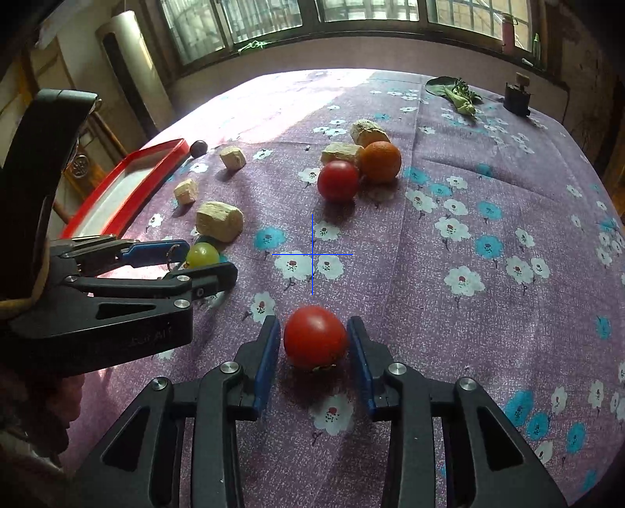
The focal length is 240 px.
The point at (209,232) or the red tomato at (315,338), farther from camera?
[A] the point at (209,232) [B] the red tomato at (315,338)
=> [A] the point at (209,232)
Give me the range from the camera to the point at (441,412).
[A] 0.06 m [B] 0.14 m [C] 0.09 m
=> [A] 0.06 m
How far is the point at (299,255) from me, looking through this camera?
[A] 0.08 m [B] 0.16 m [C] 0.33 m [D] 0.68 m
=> [B] 0.16 m
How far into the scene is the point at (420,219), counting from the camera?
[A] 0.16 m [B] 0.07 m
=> [A] 0.16 m
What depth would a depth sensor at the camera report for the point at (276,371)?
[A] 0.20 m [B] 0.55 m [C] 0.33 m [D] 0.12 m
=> [D] 0.12 m
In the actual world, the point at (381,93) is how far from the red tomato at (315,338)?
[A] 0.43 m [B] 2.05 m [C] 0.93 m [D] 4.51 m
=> [A] 0.43 m
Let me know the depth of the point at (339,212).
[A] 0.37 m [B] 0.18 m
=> [B] 0.18 m
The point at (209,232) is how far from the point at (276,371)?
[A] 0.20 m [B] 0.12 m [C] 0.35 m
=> [B] 0.12 m
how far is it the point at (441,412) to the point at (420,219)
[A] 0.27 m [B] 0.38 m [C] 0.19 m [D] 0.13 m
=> [D] 0.13 m
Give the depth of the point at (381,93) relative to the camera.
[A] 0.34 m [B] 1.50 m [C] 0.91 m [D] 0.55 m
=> [A] 0.34 m
